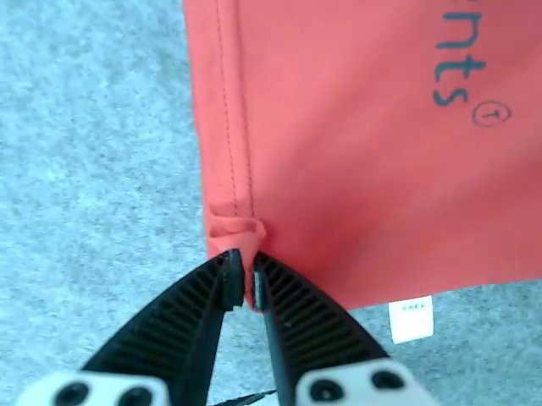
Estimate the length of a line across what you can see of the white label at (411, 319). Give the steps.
True size ≈ 2.2 cm
Edge pixels: (389, 324), (433, 316)
Size in the image = √((433 - 389)² + (324 - 316)²) = 45 px
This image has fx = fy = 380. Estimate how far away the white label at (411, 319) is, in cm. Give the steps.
Distance from the camera = focal length × true size / size in the image = 380 × 2.2 / 45 = 18.6 cm
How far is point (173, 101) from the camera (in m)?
0.145
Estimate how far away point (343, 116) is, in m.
0.136
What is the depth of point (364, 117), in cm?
13.7
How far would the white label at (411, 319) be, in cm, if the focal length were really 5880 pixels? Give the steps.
Distance from the camera = focal length × true size / size in the image = 5880 × 2.2 / 45 = 287.5 cm
